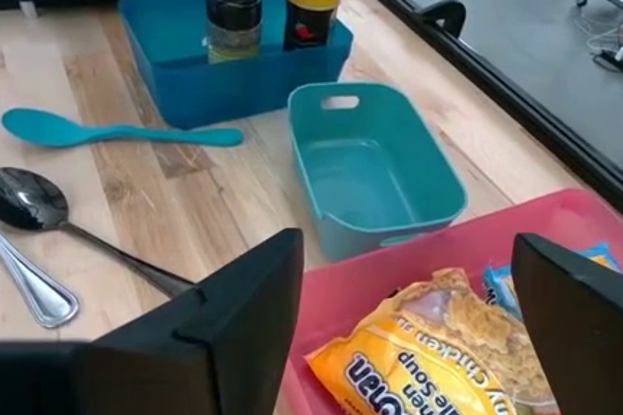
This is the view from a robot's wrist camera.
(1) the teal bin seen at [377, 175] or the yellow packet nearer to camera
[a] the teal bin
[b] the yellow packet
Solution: b
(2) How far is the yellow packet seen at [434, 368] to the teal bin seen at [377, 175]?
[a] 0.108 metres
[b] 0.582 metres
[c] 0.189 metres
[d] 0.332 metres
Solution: c
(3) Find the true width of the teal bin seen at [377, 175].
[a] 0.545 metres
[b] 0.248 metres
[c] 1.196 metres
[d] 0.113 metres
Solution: d
